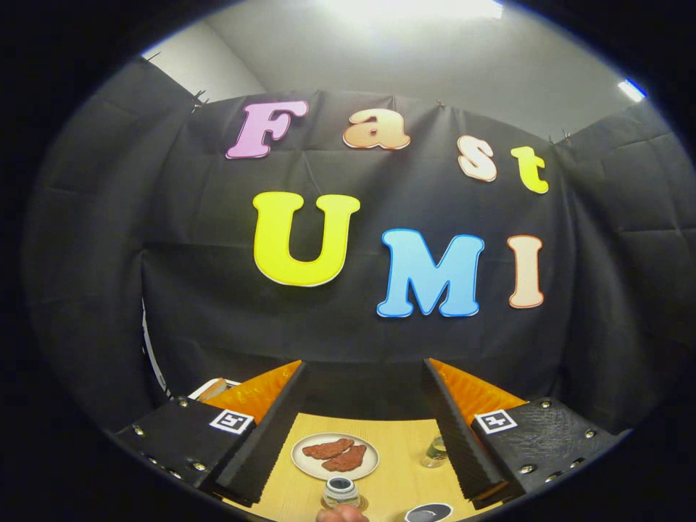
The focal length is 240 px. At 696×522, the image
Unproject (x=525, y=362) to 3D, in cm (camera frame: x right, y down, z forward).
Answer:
(66.8, 44.5, 63.8)

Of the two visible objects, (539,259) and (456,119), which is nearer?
(539,259)

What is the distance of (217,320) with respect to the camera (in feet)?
2.115

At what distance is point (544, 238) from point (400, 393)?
2.775ft

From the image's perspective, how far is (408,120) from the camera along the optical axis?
755mm

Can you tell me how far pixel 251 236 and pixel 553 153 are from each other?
1.408 m

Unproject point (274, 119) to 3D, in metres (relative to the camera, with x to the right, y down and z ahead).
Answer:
(-0.297, -0.621, 0.730)

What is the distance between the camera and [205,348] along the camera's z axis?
2.080 feet

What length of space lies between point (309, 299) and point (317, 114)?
0.773 meters

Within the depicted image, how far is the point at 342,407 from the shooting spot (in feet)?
2.047

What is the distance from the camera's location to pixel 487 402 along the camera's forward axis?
0.073 m

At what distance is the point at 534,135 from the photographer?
750mm

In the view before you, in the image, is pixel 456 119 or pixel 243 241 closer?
pixel 243 241

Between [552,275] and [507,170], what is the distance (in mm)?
525

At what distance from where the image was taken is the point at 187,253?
650 mm

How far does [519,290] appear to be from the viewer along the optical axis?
67.0cm
